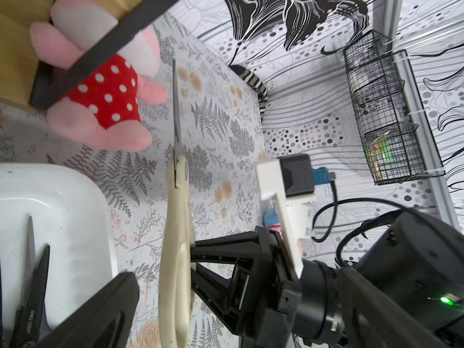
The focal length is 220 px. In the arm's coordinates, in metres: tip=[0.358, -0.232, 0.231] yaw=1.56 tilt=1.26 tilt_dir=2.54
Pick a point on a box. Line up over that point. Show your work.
Box: pixel (82, 196)
Spot straight below the gripper: (24, 273)
Offset right in the image ≈ 0.005 m
Offset up in the image ≈ 0.060 m
Image right, in the arm's axes = (cos(yaw), sin(yaw)) = (cos(1.56), sin(1.56)) = (0.011, 1.000)
Image up, in the arm's axes = (-sin(yaw), cos(yaw)) = (-1.000, 0.011)
Move = offset right × image right + offset up × image up = 0.005 × (0.011, 1.000) + 0.060 × (-1.000, 0.011) = (-0.060, 0.006) m
Target = tip + move = (0.358, -0.232) + (-0.060, 0.006) = (0.298, -0.226) m
Length of the move = √((-0.060)² + 0.006²) = 0.060 m
Lined up already (within 0.02 m)? 0.060 ≥ 0.02, so no
